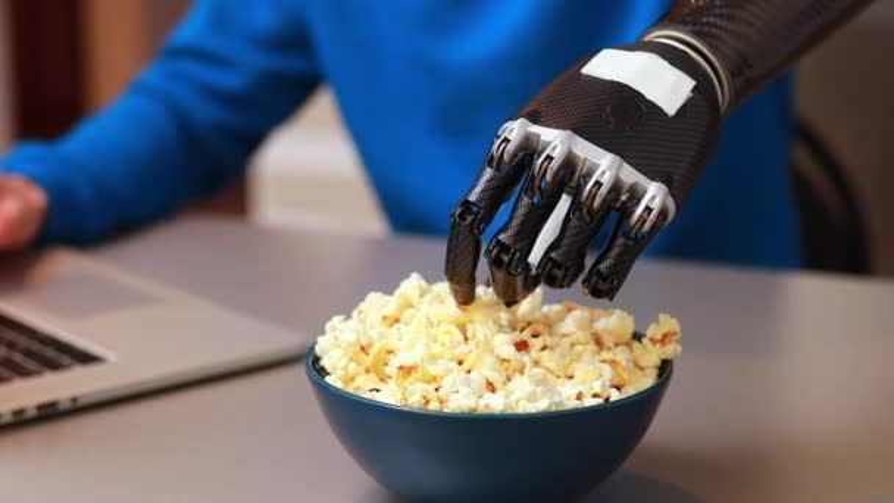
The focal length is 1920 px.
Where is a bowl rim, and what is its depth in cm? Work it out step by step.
Position in the image: (487, 415)
Opposite edges: (305, 371), (666, 386)
Size in pixels = √((666 − 305)² + (386 − 371)²) = 361 px
Real size ≈ 17.0 cm
Depth = focal length × real size / size in pixels = 1920 × 17.0 / 361 = 90.4 cm
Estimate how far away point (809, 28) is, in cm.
105.5
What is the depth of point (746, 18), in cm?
101.1
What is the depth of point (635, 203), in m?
0.884
